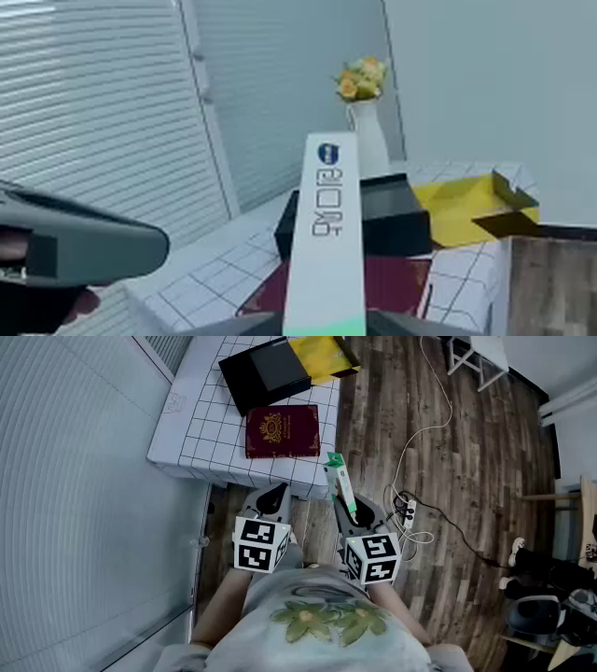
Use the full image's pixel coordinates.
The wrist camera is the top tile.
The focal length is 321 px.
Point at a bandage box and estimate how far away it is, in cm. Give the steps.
Pixel: (328, 296)
Edge pixels: (289, 278), (362, 278)
Span in the image = 362 − 289 = 73 px
Physical span ≈ 2.4 cm
Distance = focal length × physical span ÷ span in the image = 321 × 2.4 ÷ 73 = 10.6 cm
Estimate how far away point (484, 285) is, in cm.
41.1
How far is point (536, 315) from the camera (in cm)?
115.7
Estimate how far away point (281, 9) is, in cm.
100.7
